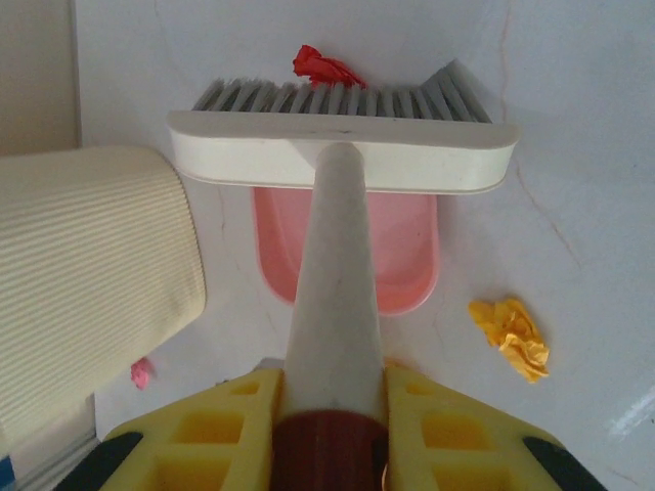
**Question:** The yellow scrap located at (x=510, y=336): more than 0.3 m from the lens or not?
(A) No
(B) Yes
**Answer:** (A)

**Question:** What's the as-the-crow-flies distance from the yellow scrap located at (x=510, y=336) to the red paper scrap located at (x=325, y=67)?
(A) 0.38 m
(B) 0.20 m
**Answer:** (B)

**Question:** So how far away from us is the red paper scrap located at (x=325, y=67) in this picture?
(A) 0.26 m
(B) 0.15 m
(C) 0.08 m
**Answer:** (A)

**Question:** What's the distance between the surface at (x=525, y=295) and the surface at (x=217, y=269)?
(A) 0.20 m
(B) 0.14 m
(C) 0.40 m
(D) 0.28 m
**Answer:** (D)

